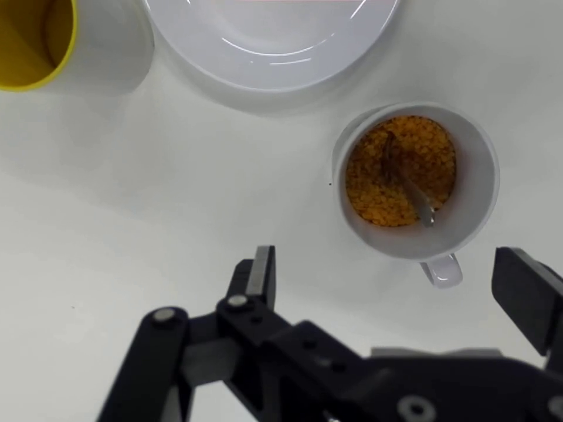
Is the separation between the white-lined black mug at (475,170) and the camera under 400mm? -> Yes.
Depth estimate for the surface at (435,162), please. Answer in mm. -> Around 262mm.
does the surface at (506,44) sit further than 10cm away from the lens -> Yes.
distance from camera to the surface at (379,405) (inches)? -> Estimated at 2.8in.
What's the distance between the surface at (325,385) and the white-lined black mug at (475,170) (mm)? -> Around 193mm, point to point.
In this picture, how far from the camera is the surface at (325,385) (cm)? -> Its depth is about 7.7cm.
